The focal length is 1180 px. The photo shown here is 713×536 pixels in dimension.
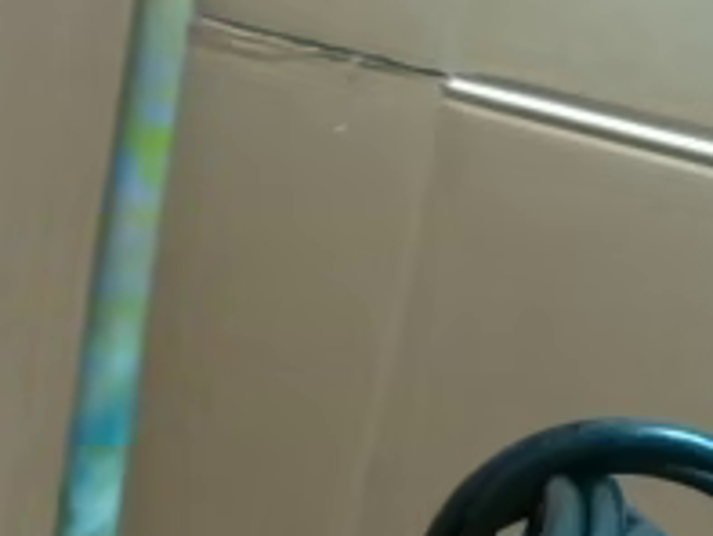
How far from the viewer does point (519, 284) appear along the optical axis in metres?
0.828

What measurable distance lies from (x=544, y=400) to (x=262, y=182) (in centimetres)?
27.0

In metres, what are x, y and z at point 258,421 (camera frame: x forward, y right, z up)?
(0.935, -0.075, -0.123)

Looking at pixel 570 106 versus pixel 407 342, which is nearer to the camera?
pixel 570 106

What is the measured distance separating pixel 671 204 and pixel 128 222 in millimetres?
418

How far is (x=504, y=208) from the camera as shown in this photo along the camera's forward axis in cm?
82.7

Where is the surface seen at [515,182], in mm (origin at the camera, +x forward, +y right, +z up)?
(823, 112, 57)

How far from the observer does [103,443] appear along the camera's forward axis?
3.229 feet

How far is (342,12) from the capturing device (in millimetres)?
867

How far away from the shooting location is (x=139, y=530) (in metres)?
1.002

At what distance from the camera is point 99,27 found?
2.801 ft

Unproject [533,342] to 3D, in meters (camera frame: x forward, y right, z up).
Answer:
(0.827, 0.127, -0.053)

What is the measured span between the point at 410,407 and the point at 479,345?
7.3 cm

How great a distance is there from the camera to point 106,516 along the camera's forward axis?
1.005 metres

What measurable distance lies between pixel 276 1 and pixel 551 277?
0.285 m

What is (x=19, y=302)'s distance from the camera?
846 millimetres

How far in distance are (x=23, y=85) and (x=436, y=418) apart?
0.360m

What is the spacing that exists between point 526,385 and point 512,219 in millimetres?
118

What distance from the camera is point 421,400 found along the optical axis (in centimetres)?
86.9
